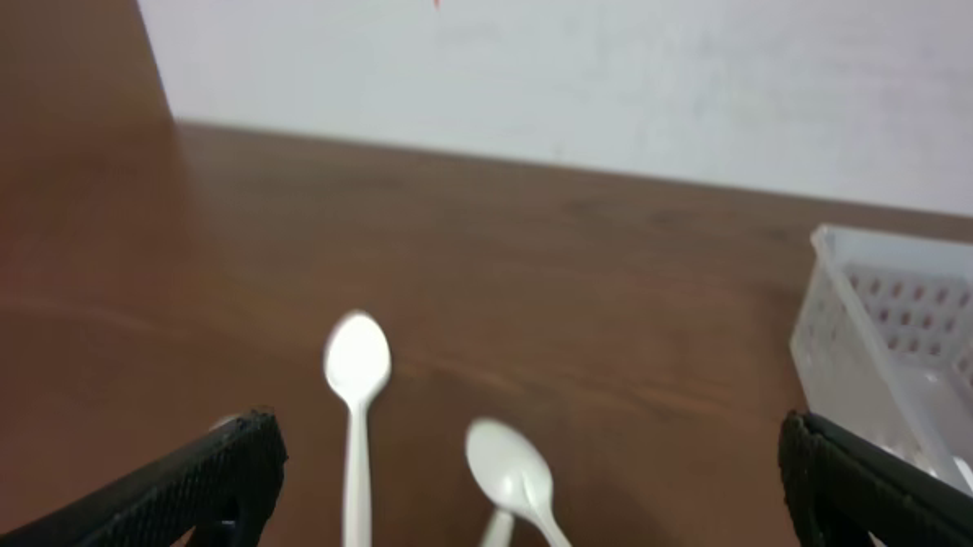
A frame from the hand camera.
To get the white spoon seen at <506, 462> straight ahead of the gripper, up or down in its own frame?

Go down.

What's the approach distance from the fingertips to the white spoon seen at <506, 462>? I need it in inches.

Around 5.0 in to go.

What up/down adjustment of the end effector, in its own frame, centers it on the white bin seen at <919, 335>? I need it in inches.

Go 4.9 in down.

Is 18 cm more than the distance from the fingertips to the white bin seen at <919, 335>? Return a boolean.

False

